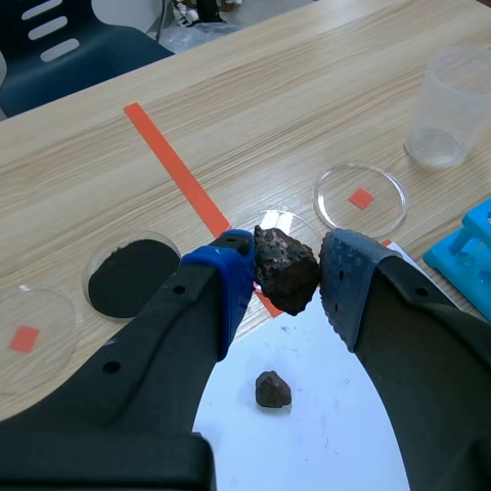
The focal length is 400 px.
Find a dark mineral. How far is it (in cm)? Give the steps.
Pixel: (272, 389)
Edges: (273, 371), (273, 407)
Apparent size = 407 - 371 = 36 px
True size ≈ 2.5 cm
Depth = focal length · true size / apparent size = 400 · 2.5 / 36 = 27.8 cm
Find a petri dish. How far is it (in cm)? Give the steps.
Pixel: (360, 198)
Edges: (315, 189), (406, 210)
Apparent size = √((406 - 315)² + (210 - 189)²) = 93 px
True size ≈ 9.1 cm
Depth = focal length · true size / apparent size = 400 · 9.1 / 93 = 39.1 cm
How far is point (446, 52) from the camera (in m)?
0.37
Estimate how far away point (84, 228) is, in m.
0.39
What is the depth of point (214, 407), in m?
0.30
